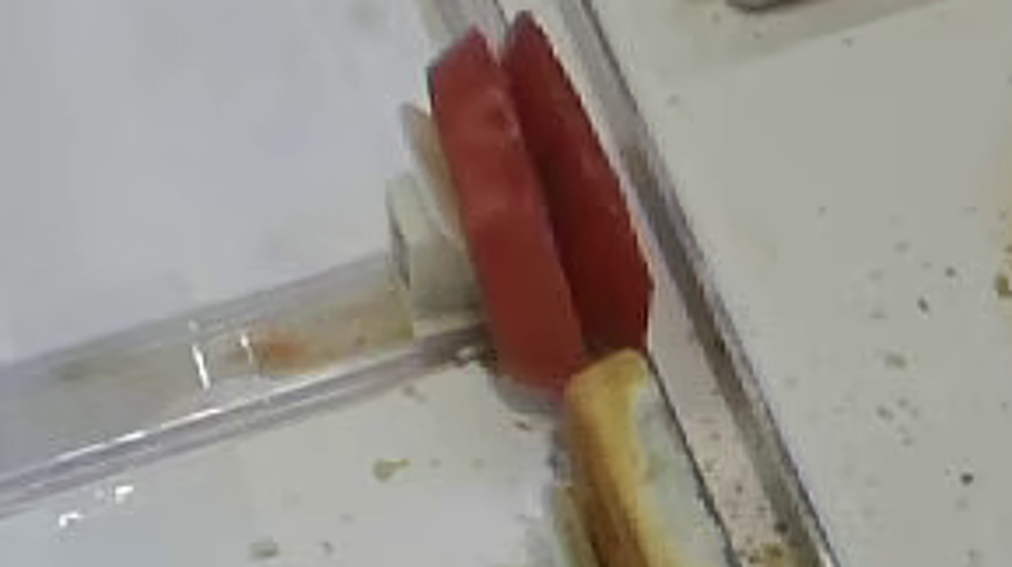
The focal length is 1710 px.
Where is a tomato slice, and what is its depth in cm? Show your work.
Location: (502, 197)
Endpoints: (459, 42), (551, 391)
Size in the image = sqrt((551 - 459)**2 + (391 - 42)**2) = 361 px
True size ~ 7.7 cm
Distance = focal length * true size / size in the image = 1710 * 7.7 / 361 = 36.5 cm
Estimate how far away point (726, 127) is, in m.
0.438
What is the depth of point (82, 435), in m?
0.410
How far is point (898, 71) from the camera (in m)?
0.443
